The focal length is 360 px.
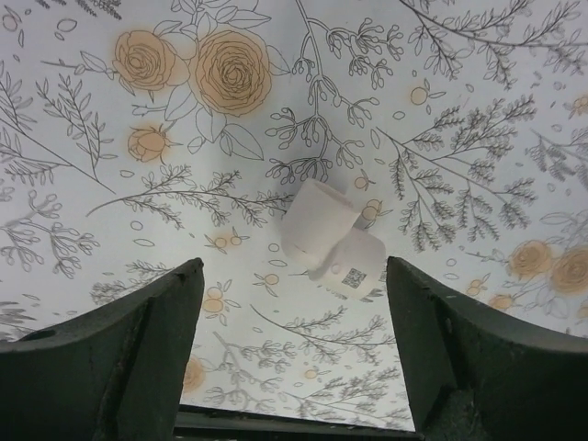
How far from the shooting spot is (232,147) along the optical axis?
189 mm

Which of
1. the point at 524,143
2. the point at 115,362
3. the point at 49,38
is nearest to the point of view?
the point at 115,362

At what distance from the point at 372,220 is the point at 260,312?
0.094 m

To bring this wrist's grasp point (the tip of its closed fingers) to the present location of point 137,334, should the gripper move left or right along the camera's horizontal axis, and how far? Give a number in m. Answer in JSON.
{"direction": "left", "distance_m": 0.038}

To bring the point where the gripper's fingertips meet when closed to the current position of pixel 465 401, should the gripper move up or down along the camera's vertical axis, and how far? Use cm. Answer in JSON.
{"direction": "down", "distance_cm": 2.0}

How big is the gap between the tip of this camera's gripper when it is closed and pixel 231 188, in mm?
72

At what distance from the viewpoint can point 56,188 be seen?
189mm

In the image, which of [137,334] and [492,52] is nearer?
[137,334]

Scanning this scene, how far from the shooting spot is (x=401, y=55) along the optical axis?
0.178 m

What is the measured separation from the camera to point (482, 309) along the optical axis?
0.306ft

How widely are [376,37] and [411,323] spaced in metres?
0.135

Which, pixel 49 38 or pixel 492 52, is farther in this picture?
pixel 492 52

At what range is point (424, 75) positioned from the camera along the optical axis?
0.184 meters

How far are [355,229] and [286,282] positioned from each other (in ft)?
0.204

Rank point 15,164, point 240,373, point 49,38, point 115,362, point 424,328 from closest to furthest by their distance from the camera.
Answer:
point 115,362 < point 424,328 < point 49,38 < point 15,164 < point 240,373

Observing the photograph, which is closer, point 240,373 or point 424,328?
point 424,328

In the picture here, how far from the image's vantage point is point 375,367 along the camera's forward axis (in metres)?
0.269

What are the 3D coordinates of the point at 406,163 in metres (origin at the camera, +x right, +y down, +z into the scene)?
(0.060, -0.032, 0.203)

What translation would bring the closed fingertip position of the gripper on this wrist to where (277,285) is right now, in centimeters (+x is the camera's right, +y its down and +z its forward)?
(-1.2, 2.1, 7.9)

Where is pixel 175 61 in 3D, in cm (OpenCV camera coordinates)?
(-5.8, -7.6, 16.9)

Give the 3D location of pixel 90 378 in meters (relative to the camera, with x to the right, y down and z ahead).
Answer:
(-0.040, 0.030, 0.068)

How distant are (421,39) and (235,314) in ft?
0.627

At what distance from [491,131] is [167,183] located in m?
0.181

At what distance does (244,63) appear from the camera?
0.567 ft

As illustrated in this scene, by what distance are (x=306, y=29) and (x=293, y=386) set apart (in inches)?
9.30

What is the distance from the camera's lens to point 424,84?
0.607ft

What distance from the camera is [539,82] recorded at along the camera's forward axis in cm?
19.1
